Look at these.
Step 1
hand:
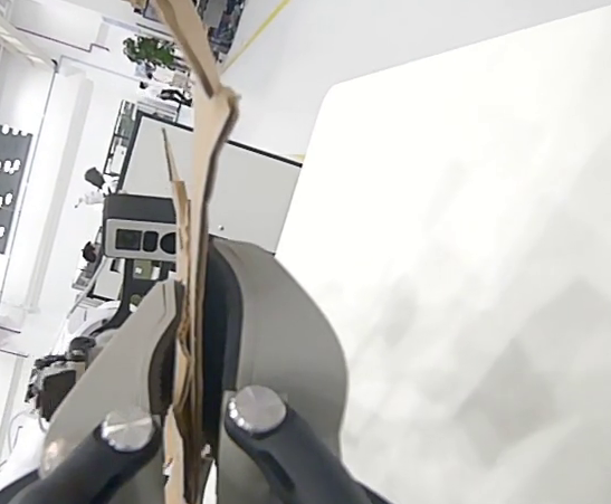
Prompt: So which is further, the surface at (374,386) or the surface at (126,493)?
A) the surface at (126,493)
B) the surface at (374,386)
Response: B

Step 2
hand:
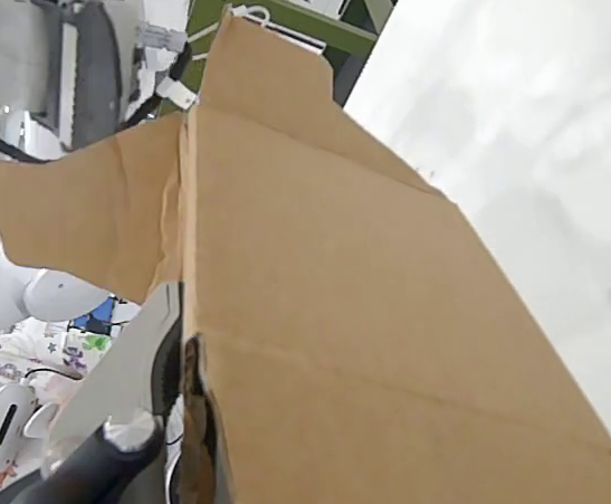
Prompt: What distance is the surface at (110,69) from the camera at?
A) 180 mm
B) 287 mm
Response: A

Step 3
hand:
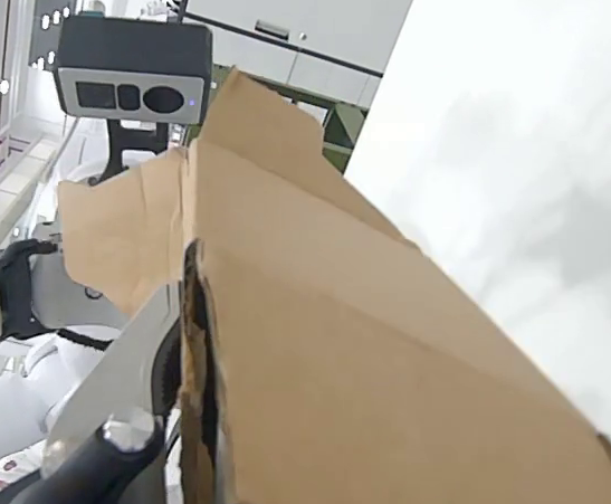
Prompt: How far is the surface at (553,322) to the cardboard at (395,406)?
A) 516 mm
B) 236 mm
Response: B

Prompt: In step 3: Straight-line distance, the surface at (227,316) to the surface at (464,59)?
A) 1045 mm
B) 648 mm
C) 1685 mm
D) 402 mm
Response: D

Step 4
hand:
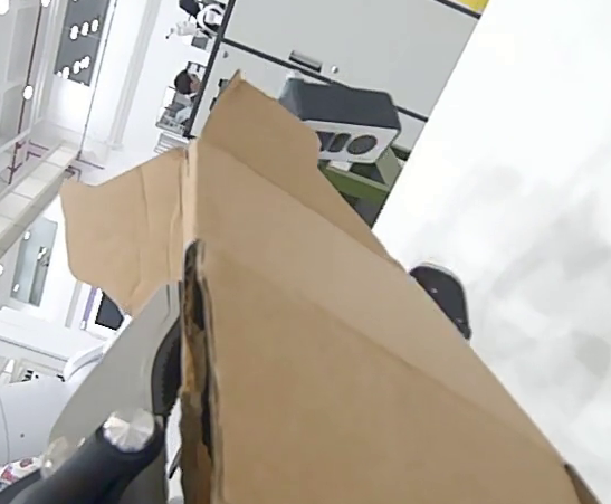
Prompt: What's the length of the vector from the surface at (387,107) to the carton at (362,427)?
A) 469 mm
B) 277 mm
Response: B

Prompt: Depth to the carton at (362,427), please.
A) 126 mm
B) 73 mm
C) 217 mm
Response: B

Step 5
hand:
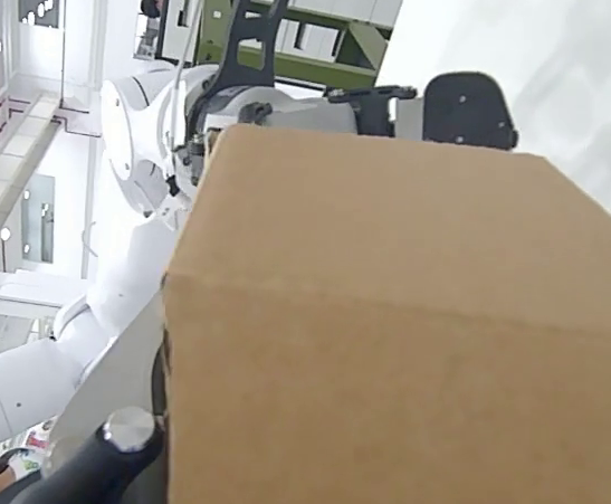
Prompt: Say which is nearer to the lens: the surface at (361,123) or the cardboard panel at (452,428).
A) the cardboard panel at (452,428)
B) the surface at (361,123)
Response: A

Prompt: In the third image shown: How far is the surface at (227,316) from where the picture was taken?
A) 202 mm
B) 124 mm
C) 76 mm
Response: C

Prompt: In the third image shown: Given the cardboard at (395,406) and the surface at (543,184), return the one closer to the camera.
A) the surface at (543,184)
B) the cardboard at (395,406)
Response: B

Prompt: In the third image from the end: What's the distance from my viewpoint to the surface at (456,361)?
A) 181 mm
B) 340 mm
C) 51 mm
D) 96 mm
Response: D

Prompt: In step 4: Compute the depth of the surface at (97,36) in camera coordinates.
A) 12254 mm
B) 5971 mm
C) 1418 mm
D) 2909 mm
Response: B

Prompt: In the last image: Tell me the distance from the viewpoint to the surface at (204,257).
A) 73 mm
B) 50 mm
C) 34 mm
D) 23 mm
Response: A

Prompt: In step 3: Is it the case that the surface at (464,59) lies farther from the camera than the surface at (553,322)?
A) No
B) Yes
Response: B

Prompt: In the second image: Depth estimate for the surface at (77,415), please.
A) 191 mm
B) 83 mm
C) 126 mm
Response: B

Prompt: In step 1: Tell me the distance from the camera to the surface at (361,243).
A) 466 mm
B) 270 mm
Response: A

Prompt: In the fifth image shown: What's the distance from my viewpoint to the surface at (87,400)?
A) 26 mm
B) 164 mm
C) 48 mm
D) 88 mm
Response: D

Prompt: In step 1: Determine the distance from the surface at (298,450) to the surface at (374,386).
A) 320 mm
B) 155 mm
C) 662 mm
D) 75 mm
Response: A

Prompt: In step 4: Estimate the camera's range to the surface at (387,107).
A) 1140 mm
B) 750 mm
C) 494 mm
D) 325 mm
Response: D

